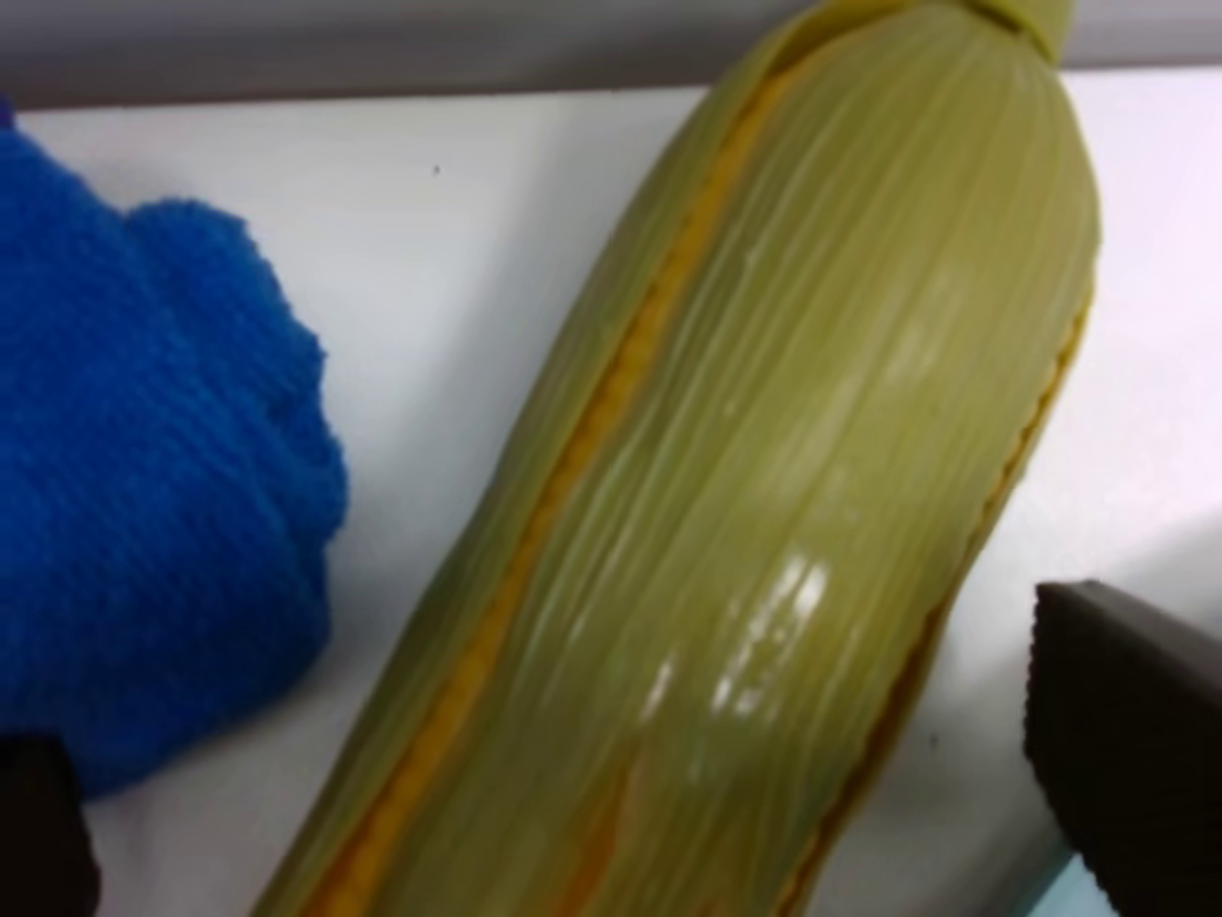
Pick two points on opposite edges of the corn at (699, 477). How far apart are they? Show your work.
Physical size: about 4.5 cm
Opposite edges: (533, 390), (948, 609)
Size in pixels = sqrt((948 - 533)^2 + (609 - 390)^2) = 469 px
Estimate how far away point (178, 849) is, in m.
0.14
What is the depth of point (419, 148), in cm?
15.4
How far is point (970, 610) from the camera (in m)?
0.14
